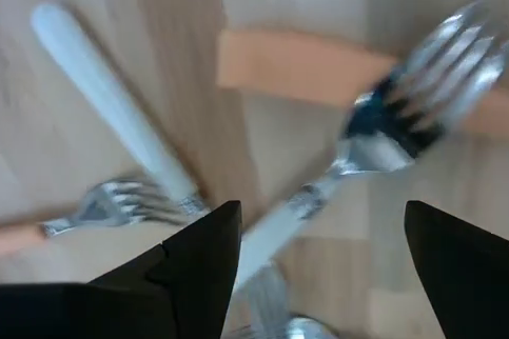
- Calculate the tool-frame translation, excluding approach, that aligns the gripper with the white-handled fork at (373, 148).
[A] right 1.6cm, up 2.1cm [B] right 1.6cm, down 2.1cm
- A
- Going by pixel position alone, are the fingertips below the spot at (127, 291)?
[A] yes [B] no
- B
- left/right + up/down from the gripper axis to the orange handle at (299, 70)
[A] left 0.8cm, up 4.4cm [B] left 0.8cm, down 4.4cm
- A
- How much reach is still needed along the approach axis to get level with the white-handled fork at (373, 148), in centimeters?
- 0.6cm
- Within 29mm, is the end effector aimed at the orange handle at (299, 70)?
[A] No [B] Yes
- A
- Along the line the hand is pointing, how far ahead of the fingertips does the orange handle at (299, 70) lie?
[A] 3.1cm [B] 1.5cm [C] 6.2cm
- B
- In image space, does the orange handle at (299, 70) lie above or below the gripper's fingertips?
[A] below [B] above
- B
